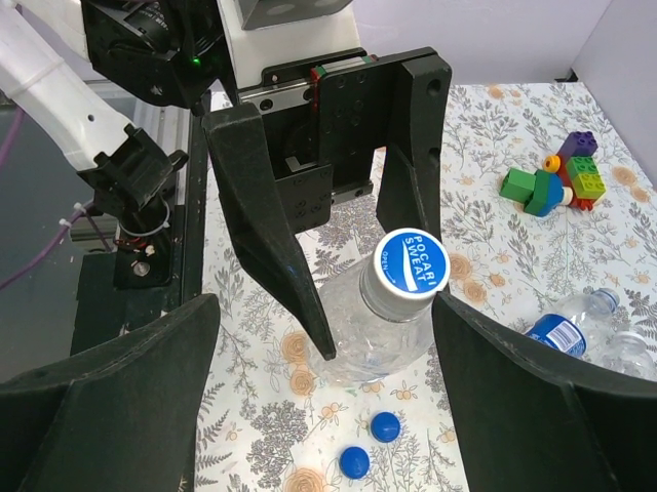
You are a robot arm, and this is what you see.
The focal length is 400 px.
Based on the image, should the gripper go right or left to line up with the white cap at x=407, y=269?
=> right
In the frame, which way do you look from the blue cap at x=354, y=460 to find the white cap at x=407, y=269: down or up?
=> up
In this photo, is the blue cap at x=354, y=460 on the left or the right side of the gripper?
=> right
